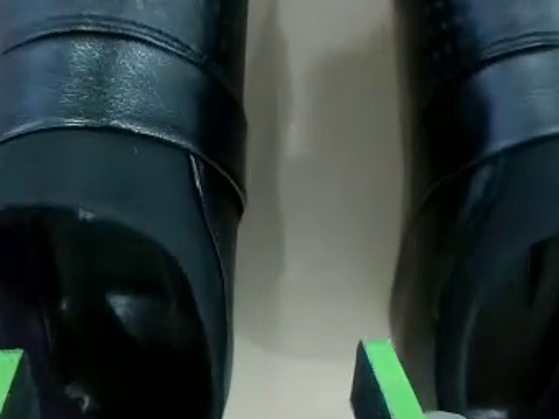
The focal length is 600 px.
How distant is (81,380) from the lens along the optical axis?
6.32 inches

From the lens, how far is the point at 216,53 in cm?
14.5

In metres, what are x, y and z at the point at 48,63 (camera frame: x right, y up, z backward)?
(-0.051, 0.033, -0.125)

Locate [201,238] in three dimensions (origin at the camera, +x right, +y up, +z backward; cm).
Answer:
(-1.7, -0.7, -13.4)

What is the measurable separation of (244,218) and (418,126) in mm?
86

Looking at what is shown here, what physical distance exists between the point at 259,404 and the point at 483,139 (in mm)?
176

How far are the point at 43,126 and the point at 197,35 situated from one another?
0.043 meters

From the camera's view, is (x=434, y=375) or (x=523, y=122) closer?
(x=523, y=122)

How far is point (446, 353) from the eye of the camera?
6.04 inches

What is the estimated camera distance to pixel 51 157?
121mm

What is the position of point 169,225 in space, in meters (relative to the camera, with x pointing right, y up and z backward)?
(-0.023, -0.003, -0.126)

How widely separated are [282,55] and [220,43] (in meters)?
0.062

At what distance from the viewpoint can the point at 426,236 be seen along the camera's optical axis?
158 mm

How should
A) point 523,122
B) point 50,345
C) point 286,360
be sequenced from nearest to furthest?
point 523,122
point 50,345
point 286,360

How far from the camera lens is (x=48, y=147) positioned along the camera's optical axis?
0.121 m

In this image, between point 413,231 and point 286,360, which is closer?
point 413,231

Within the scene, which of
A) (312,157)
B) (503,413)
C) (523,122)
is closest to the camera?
(523,122)

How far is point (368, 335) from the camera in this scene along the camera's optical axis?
0.831 feet

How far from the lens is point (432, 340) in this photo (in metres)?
0.157

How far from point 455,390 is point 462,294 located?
0.113 feet

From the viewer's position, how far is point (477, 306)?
5.64 inches

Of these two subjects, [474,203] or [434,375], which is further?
[434,375]
